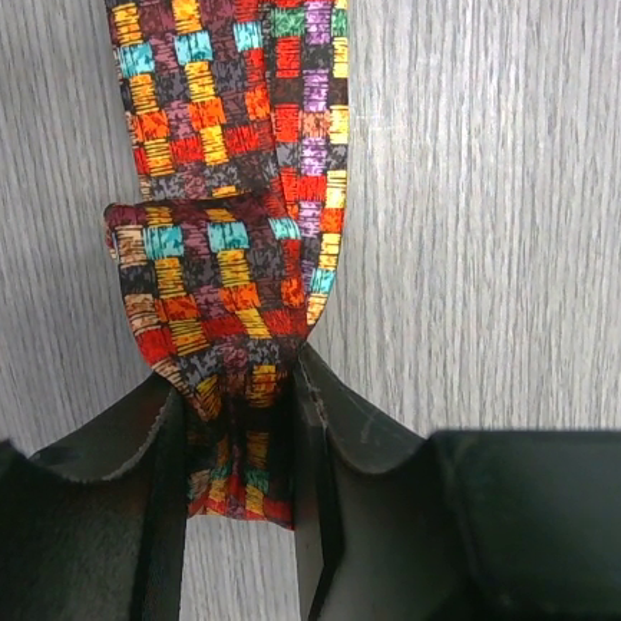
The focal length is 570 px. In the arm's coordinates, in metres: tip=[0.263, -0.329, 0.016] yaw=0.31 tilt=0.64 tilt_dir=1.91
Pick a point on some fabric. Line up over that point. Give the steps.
Fabric: at (227, 22)
Going straight down, the gripper lands at: (246, 348)
Error right in the picture ≈ -0.004 m
Error up in the picture ≈ 0.079 m
Picture right, in the arm's axes = (cos(yaw), sin(yaw)) = (cos(0.31), sin(0.31)) = (0.952, 0.305)
Picture up, in the arm's axes = (-sin(yaw), cos(yaw)) = (-0.305, 0.952)
Move = error right · picture right + error up · picture up = -0.004 · (0.952, 0.305) + 0.079 · (-0.305, 0.952) = (-0.028, 0.074) m
Goal = tip + move = (0.263, -0.329) + (-0.028, 0.074) = (0.235, -0.255) m
Distance to move = √((-0.028)² + 0.074²) = 0.079 m
Lined up already (within 0.02 m)? 0.079 ≥ 0.02, so no
